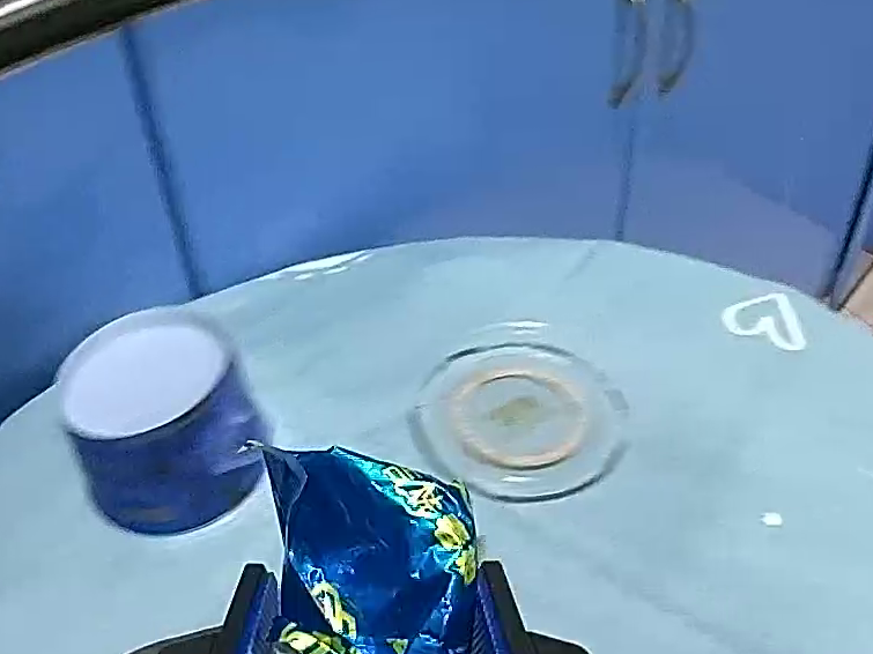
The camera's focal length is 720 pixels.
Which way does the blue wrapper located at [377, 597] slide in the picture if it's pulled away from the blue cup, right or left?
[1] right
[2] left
[1] right
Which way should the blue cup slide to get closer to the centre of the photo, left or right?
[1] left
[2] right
[2] right
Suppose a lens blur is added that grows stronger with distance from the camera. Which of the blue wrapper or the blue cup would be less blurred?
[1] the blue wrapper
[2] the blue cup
[1] the blue wrapper
